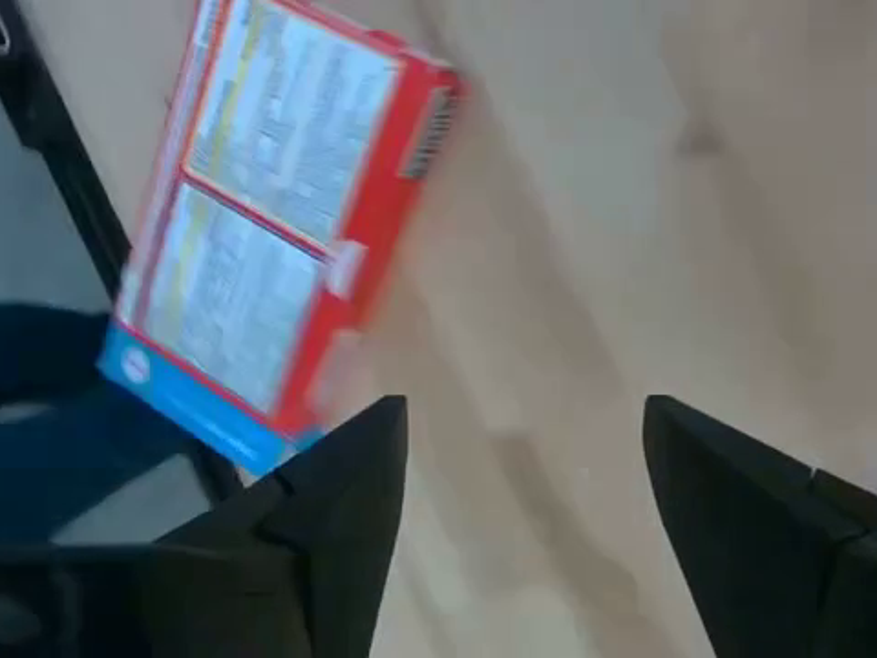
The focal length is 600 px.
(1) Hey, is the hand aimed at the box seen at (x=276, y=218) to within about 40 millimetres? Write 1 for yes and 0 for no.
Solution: 0
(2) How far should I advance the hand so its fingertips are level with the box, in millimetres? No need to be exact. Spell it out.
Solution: seventy-three millimetres
